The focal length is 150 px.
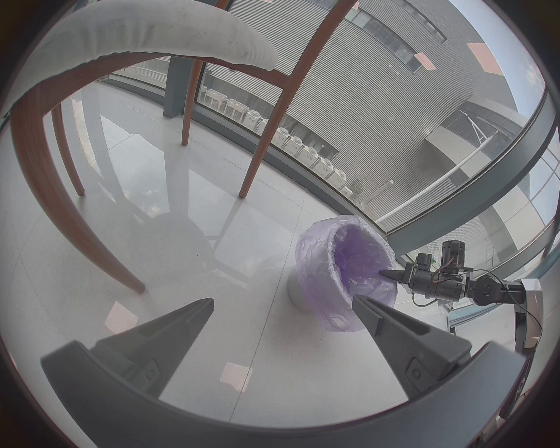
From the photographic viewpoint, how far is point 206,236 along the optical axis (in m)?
0.409

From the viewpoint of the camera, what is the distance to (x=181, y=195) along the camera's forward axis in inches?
16.65

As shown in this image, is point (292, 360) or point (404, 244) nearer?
point (292, 360)

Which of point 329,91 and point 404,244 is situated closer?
point 329,91

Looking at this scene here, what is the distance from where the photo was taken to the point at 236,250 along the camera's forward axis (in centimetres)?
43.5

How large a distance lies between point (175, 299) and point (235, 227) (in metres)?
0.264

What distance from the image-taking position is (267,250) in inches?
19.05

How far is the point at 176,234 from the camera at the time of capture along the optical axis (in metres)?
0.367

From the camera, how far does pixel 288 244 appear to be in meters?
0.532

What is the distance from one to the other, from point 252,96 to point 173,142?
390 millimetres

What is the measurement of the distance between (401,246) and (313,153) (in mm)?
718

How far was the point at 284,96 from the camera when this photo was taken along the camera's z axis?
0.247m

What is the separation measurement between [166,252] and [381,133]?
0.869 meters

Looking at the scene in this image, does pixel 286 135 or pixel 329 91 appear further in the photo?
pixel 286 135

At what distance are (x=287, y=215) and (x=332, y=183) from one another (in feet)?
1.114

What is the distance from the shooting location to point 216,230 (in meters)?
0.433

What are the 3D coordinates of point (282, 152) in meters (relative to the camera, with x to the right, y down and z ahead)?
(0.011, -0.354, 0.691)

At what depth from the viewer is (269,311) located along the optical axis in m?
0.396

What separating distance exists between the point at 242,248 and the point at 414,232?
0.908 m

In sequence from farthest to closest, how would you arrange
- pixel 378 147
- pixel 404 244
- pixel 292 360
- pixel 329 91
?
pixel 404 244 > pixel 378 147 > pixel 329 91 > pixel 292 360

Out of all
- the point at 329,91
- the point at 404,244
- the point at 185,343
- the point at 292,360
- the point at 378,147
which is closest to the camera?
the point at 185,343

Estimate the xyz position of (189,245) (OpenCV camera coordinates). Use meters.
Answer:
(-0.249, 0.055, 0.373)

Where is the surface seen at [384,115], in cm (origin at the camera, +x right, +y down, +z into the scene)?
(41.7, -43.9, 44.8)
